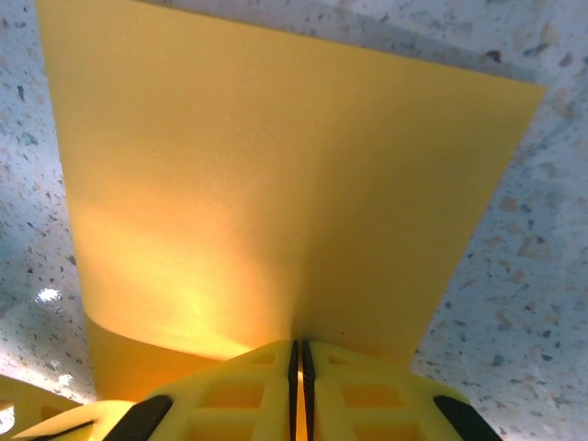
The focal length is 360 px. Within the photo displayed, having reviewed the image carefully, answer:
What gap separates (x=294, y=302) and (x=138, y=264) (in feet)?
0.147

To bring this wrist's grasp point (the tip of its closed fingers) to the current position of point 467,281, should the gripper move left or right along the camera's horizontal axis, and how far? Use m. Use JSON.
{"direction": "right", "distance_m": 0.033}

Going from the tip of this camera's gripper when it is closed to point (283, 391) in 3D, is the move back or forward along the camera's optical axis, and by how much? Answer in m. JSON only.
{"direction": "back", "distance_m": 0.029}

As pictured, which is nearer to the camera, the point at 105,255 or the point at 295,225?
the point at 295,225

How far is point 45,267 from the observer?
115mm

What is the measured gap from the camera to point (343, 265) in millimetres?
78

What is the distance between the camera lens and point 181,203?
84mm

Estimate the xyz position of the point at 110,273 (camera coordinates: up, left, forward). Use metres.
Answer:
(-0.014, 0.053, 0.103)

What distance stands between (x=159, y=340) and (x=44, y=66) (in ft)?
0.258

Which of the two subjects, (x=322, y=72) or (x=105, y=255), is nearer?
(x=322, y=72)

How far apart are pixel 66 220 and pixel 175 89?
2.25 inches

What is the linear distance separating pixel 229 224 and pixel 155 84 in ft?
0.109

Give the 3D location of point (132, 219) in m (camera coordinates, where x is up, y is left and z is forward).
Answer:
(0.001, 0.042, 0.091)

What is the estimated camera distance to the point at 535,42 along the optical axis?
0.053 meters

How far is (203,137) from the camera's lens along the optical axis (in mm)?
76

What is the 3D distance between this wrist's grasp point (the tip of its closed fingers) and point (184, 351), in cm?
3.7

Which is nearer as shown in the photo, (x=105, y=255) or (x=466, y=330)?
(x=466, y=330)

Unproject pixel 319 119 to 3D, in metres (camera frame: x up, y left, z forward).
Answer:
(0.019, -0.004, 0.067)

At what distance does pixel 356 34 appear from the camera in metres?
0.060

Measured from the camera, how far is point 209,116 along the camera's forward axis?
0.073m

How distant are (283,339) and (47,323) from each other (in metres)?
0.094

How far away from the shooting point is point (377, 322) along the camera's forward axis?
0.081m

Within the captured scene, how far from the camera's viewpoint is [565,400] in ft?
0.244

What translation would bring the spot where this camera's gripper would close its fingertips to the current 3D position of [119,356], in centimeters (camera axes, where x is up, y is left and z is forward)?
(-1.0, 6.0, 2.7)
